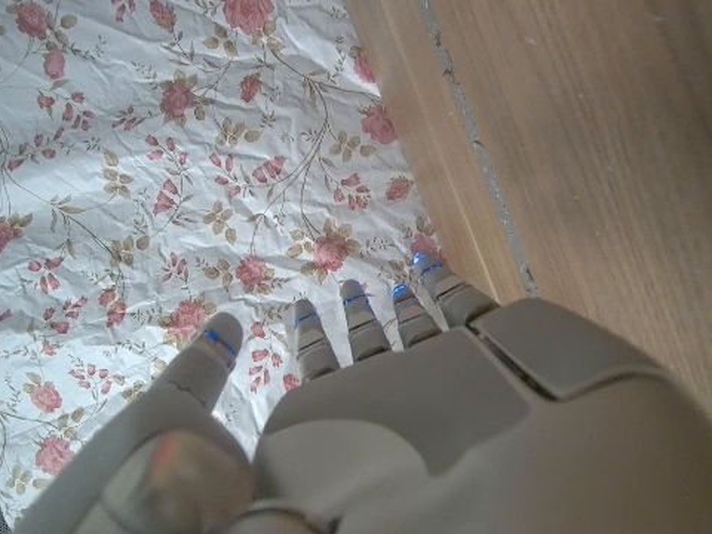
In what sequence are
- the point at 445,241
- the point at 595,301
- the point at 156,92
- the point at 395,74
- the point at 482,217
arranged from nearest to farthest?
the point at 595,301 < the point at 482,217 < the point at 395,74 < the point at 445,241 < the point at 156,92

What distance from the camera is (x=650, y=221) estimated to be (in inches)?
5.77

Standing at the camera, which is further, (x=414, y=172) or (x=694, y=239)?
(x=414, y=172)

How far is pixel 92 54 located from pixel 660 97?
28.18 inches

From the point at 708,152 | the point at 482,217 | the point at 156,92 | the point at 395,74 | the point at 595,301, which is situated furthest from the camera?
the point at 156,92

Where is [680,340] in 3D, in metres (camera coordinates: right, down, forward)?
(0.156, 0.033, 0.155)

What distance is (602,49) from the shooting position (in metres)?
0.138

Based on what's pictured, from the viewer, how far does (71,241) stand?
0.538 metres

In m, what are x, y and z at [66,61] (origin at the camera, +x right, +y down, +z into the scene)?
(-0.454, -0.296, 0.540)

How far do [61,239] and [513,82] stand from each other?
659 millimetres

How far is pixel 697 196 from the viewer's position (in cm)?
12.3

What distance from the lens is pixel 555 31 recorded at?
0.158 metres

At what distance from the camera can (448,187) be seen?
390 millimetres

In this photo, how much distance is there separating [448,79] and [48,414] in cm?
73.1

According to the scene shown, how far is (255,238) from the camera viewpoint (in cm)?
52.8

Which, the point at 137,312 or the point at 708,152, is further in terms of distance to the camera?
the point at 137,312

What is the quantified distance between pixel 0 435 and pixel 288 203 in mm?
582

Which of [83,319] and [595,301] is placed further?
[83,319]

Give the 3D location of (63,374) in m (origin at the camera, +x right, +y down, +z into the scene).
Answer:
(-0.459, 0.156, 0.530)

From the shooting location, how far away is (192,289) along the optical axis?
520mm

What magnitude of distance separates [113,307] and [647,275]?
63.5 centimetres

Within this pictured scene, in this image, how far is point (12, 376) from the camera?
0.532m

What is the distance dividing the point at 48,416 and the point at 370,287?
1.823 feet
